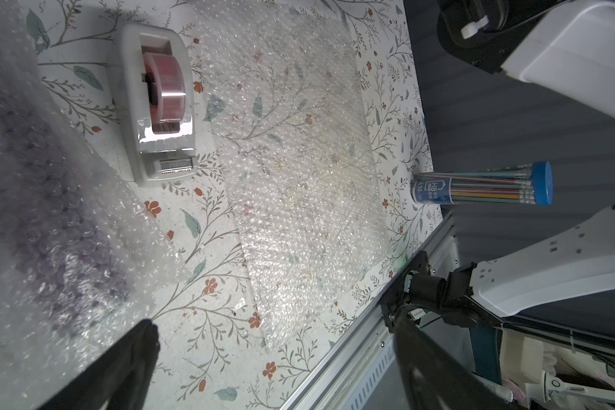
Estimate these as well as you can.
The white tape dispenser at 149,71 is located 0.19 meters from the end effector's fingertips.
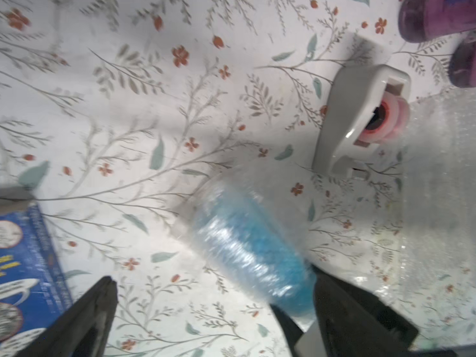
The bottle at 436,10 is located 0.33 meters from the end effector's fingertips.
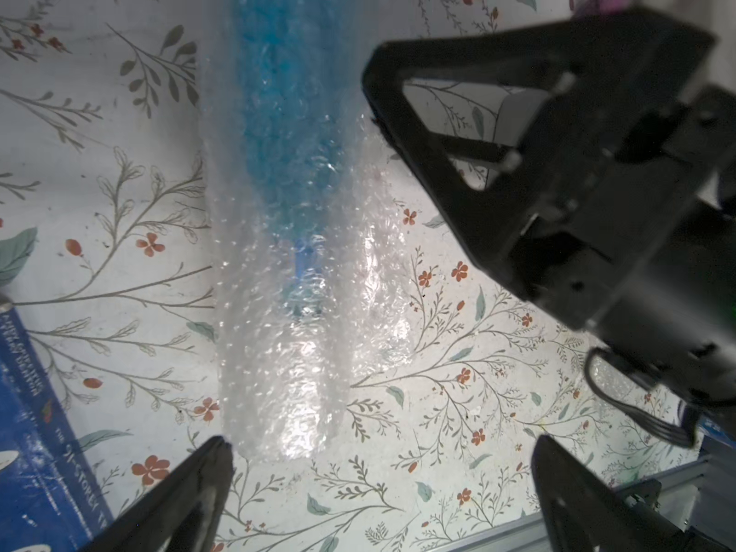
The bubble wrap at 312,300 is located 0.08 meters from the end effector's fingertips.
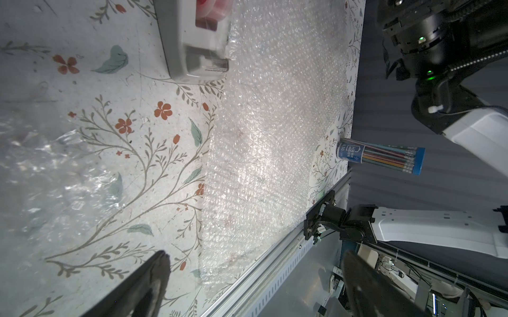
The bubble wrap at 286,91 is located 0.28 meters from the end effector's fingertips.
